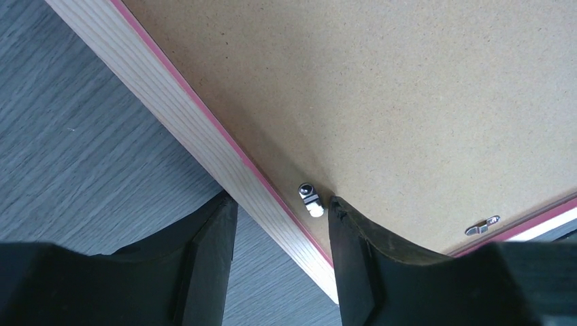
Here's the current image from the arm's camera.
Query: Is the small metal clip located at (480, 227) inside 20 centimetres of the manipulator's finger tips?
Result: yep
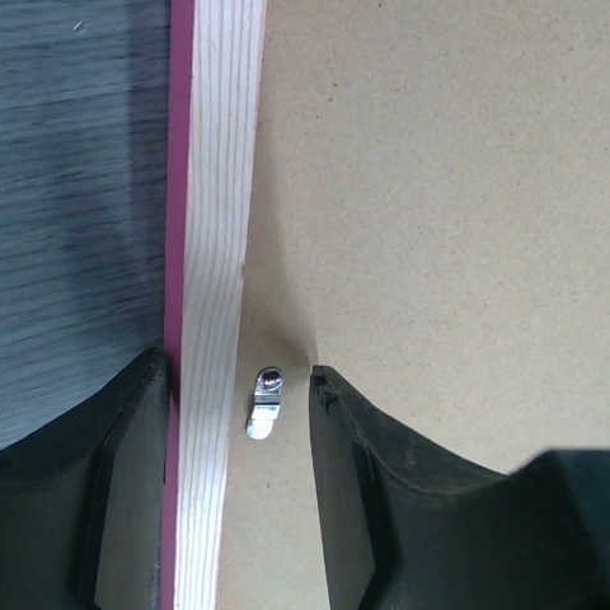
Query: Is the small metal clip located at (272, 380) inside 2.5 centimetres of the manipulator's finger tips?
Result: yep
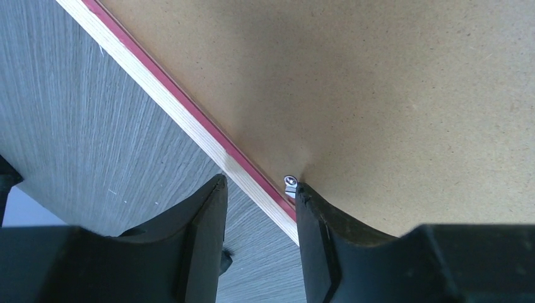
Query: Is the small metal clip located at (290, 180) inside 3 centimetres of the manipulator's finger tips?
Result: yep
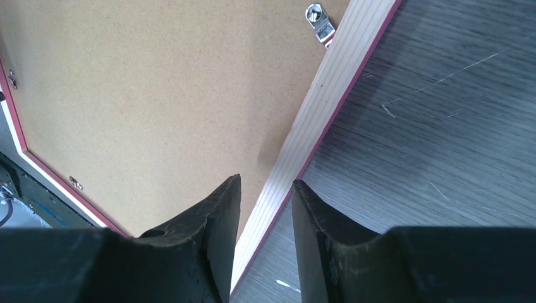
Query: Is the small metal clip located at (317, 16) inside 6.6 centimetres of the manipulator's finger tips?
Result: nope
